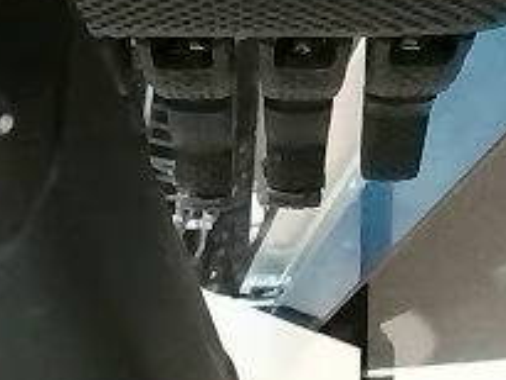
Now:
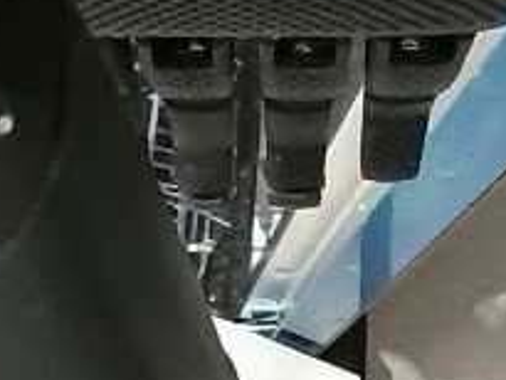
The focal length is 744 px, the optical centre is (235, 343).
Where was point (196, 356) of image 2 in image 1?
on the gripper
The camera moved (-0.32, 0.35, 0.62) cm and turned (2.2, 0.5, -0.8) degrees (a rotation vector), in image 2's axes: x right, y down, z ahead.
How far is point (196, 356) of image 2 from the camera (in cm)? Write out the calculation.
In image 1: it moves with the camera, so can't triangulate
Depth: about 7.0 cm
